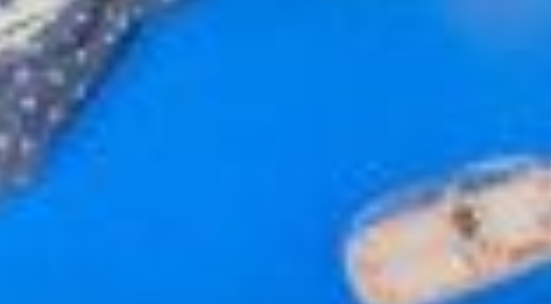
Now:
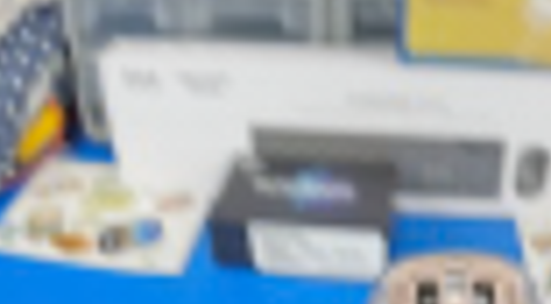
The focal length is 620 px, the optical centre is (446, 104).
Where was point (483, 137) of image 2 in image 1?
out of view
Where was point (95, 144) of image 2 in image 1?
out of view
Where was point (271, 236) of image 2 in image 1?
out of view
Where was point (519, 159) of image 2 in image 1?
out of view
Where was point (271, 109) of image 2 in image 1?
out of view
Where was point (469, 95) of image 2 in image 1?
out of view
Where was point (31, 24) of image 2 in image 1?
out of view
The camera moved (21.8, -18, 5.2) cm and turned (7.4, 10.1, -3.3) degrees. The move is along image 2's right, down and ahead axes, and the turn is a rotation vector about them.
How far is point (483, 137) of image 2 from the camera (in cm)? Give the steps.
Match in image 1: out of view, so can't triangulate
Depth: about 52.7 cm
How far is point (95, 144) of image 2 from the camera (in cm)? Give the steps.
Match in image 1: out of view, so can't triangulate
Depth: about 61.3 cm
